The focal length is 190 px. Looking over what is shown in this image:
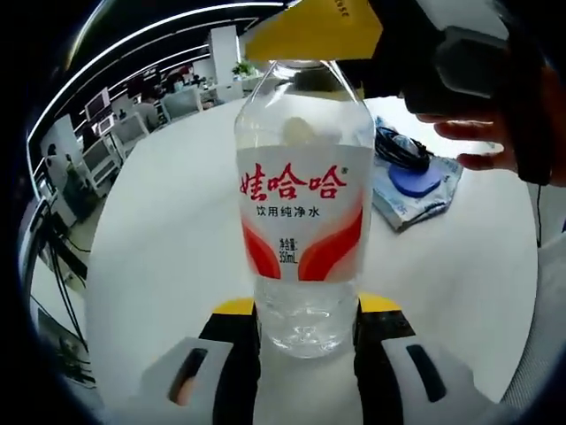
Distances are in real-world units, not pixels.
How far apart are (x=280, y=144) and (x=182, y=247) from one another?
184 millimetres

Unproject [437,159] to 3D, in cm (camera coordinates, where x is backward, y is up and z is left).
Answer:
(-25.8, 10.4, -24.4)

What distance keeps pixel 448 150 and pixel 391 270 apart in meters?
0.397

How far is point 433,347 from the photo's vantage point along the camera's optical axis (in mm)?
97

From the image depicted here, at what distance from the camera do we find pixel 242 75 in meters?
2.523

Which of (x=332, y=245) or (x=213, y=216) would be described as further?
(x=213, y=216)

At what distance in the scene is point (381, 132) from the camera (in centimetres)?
27.2

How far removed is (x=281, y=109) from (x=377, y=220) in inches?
6.69

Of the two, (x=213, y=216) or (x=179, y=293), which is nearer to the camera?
(x=179, y=293)

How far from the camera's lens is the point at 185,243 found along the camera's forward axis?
0.182 metres

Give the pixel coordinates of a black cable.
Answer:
[398, 146]

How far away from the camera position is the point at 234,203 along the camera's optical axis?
0.222 m

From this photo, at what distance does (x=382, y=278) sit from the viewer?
0.486 feet

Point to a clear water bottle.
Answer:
(303,204)

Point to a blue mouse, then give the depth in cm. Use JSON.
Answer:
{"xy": [416, 180], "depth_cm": 22.5}

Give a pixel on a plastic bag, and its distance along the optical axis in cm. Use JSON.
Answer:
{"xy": [416, 203], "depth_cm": 20.0}

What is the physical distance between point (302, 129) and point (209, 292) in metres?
0.154

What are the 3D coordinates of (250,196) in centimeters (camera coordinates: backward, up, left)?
(-6.4, 0.8, 1.8)

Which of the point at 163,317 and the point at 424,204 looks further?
the point at 424,204

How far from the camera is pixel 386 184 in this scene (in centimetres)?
22.4

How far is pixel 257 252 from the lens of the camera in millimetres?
71
